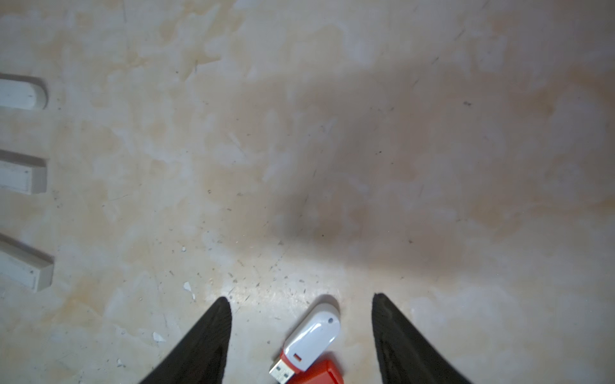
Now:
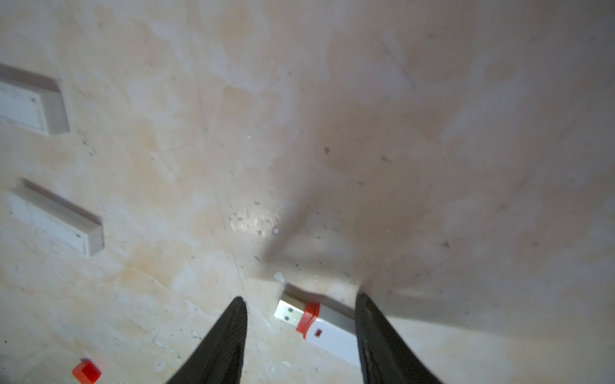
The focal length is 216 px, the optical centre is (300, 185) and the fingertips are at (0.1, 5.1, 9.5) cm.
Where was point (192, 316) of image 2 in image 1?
[119, 342]
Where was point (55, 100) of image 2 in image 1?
[42, 172]
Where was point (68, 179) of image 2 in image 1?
[34, 227]
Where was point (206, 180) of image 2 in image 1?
[138, 217]
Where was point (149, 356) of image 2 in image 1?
out of view
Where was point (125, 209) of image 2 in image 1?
[76, 246]
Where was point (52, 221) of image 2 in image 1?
[12, 262]
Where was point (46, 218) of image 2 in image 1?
[7, 260]
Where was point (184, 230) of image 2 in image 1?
[119, 258]
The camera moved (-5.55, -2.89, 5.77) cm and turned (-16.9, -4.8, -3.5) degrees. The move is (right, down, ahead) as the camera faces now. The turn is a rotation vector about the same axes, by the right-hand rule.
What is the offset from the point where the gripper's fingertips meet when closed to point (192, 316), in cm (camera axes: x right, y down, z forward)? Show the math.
Same point in image 1: (119, 342)
Lens distortion: small
Without the rotation = (119, 342) rotated by (16.9, 4.8, 3.5) degrees = (163, 246)
Disparity in y = 246 - 316 = -70 px
Pixels from centre = 246 - 185 = 61 px
Depth = (focal length × move down - pixels from centre × move ahead) / disparity = (216 × (-2.89) - 61 × 5.77) / (-70) = (-624.24 - 351.97) / (-70) = -976.21 / (-70) = 13.9 cm
Right of the camera ≈ -7.0 cm
Down from the camera ≈ 7.9 cm
Offset = (right, down, depth) - fingertips = (-7.0, 7.9, 13.9) - (0.1, 5.1, 9.5) = (-7.1, 2.8, 4.4) cm
If I closed now, would that point be between the fingertips? no
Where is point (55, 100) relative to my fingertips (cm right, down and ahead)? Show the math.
Same point in image 1: (42, 172)
Lens distortion: small, but non-square pixels can throw off triangulation
Depth by eye ≈ 10.0 cm
Right of the camera ≈ -11.4 cm
Down from the camera ≈ -3.7 cm
Offset = (right, down, depth) - fingertips = (-11.4, -3.7, 10.0) - (0.1, 5.1, 9.5) = (-11.5, -8.8, 0.5) cm
If I closed now, would that point be between the fingertips? no
